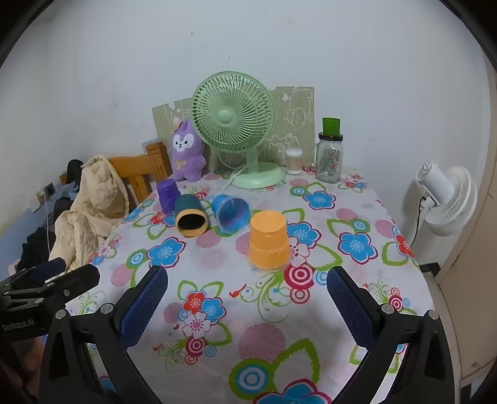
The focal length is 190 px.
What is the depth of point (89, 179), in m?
0.59
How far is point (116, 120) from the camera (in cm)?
63.8
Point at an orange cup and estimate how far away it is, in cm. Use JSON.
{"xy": [268, 243], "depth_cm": 26.8}
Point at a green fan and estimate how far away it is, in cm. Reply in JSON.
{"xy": [232, 107], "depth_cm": 39.0}
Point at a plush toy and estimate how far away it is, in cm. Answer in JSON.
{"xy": [187, 159], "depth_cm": 60.4}
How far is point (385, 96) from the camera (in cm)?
44.5
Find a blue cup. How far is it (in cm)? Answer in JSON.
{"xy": [232, 211], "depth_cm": 42.8}
